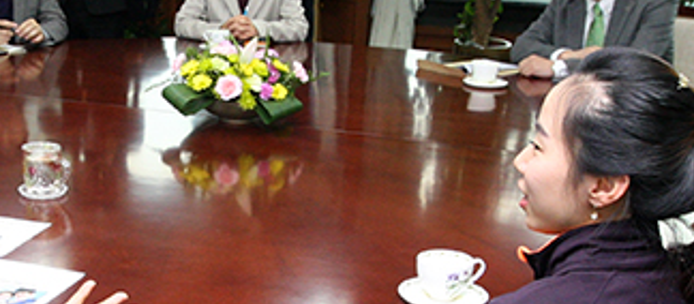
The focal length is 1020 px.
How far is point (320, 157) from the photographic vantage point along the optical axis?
2.28 meters

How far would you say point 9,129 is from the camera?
93.3 inches

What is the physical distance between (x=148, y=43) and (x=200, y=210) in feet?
6.33

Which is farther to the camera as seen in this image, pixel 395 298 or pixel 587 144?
pixel 395 298

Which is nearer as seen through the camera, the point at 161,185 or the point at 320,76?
the point at 161,185

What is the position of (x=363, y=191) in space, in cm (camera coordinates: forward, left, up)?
(205, -3, -8)

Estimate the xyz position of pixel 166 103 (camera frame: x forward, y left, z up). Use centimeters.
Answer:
(273, 49, 13)

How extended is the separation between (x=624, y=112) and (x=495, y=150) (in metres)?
1.18

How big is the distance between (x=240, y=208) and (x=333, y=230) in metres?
0.19

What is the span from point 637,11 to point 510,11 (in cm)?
238

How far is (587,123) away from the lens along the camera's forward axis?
1.26 meters

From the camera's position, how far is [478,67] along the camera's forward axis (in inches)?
122

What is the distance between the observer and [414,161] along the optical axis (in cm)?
228

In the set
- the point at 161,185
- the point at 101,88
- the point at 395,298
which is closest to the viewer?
the point at 395,298

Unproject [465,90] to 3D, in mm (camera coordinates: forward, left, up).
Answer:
(3069, -336, 177)

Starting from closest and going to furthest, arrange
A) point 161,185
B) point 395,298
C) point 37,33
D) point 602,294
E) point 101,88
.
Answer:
point 602,294 → point 395,298 → point 161,185 → point 101,88 → point 37,33

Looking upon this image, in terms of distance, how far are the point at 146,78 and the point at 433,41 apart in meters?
3.00

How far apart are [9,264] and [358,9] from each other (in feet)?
13.7

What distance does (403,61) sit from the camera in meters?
3.51

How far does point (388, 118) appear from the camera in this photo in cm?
268

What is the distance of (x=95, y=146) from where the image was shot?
2267mm

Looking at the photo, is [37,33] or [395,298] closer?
[395,298]

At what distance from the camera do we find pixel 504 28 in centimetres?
586
